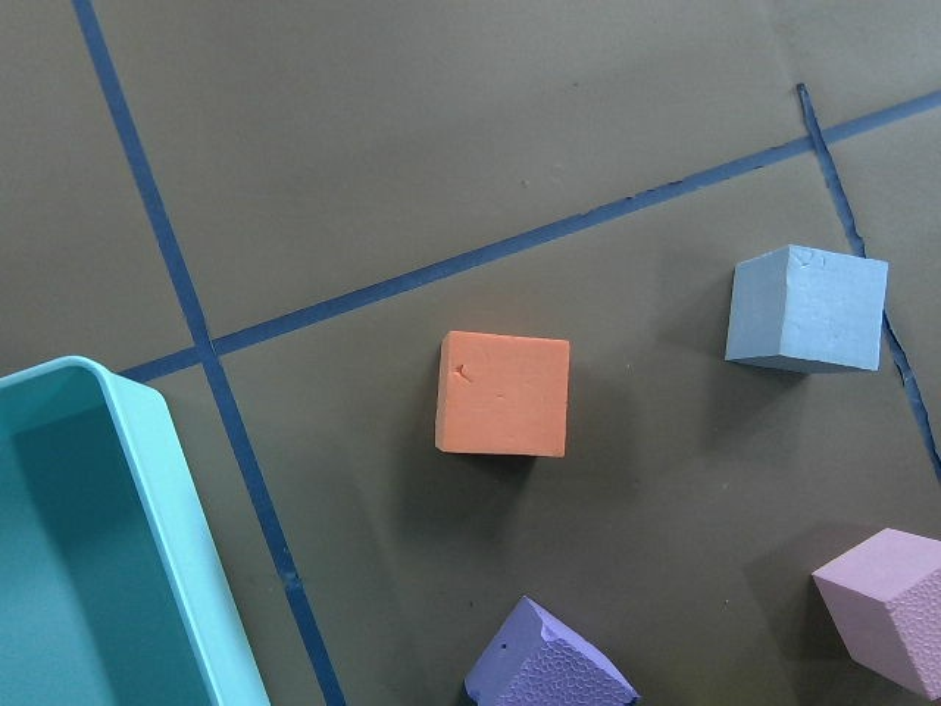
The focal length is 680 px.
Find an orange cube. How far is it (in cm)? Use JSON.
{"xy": [502, 383], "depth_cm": 34.4}
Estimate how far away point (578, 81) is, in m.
0.423
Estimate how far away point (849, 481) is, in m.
0.429
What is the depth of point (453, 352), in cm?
34.2
